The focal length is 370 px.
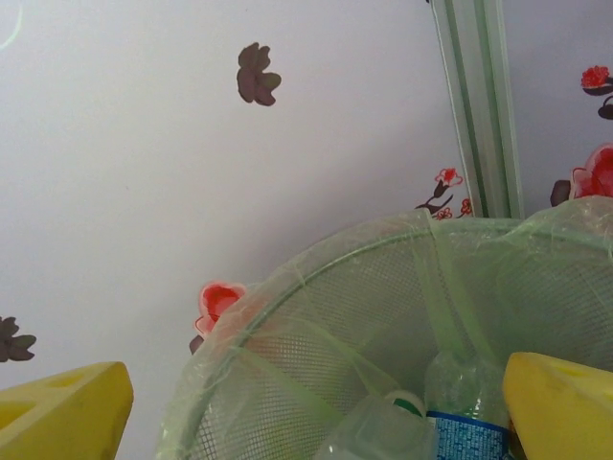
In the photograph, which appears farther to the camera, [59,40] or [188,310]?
[188,310]

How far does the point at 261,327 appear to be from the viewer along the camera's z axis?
0.244 meters

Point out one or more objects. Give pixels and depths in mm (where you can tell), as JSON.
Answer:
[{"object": "blue-labelled bottle", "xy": [466, 402], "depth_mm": 281}, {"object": "metal corner post", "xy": [474, 105], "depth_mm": 317}, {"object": "mesh bin", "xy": [315, 287]}]

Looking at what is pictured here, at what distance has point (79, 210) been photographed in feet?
0.846

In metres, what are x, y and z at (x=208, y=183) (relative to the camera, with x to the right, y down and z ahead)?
(-0.076, -0.036, 0.282)

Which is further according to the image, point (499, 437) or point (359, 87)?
point (359, 87)

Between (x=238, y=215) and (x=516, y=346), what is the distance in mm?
231

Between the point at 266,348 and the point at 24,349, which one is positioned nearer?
the point at 266,348

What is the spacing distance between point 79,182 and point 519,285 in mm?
298

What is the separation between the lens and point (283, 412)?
9.92 inches

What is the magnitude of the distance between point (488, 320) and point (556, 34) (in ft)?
0.661

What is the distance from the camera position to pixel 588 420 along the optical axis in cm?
6.6

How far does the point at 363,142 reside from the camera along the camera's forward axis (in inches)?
12.40

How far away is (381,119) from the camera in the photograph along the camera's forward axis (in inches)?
12.34

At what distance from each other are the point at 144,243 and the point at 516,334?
28.0 centimetres

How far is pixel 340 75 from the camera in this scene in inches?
11.29

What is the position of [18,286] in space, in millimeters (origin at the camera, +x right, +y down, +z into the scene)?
(-207, 39, 263)

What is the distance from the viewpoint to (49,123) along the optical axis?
0.764 ft
